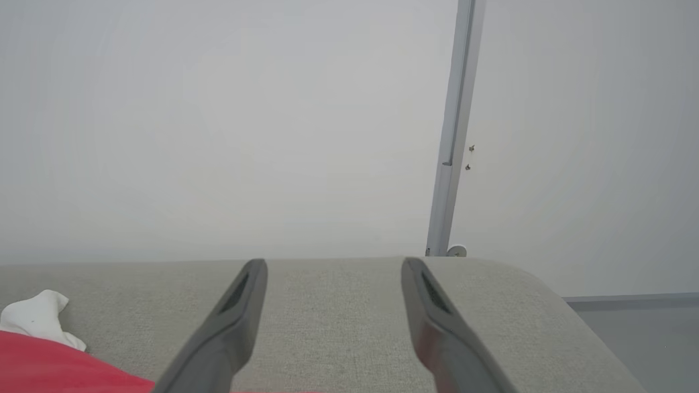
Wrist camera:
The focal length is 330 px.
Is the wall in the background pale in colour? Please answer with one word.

Yes

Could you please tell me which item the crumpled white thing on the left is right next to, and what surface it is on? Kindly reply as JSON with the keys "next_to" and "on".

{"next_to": "red item", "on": "grey surface"}

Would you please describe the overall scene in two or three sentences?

A robot gripper with two grey fingers is over a speckled grey surface with a rounded corner. A bright red item and a crumpled white item lie at the lower left. Behind the surface are a plain pale wall and a slightly tilted metal post.

What depth does the camera see the thin vertical post at x=453, y=118 at? Answer in inches.

24.1 inches, roughly.

how far away is the spot at pixel x=296, y=322 from the camera in this shot
Answer in inches.

The camera is 14.4 inches from the spot at pixel x=296, y=322.

